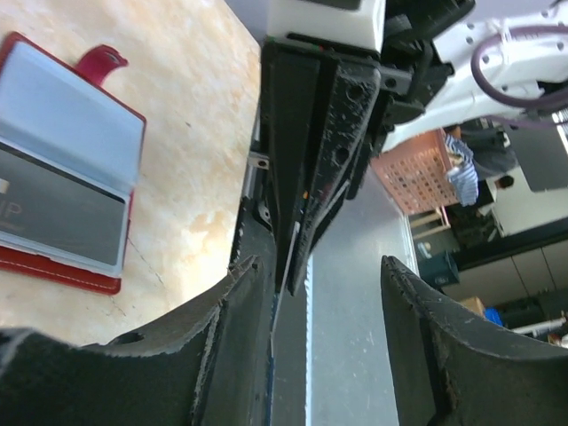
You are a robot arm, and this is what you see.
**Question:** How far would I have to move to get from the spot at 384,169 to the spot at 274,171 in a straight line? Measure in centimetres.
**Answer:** 71.2 cm.

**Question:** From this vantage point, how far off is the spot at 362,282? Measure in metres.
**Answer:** 0.605 m.

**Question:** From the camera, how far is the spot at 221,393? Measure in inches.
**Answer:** 3.5 in.

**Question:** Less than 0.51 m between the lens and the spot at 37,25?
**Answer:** Yes.

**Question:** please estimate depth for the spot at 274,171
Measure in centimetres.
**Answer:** 20.9 cm.

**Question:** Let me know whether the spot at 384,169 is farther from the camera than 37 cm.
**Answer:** Yes.

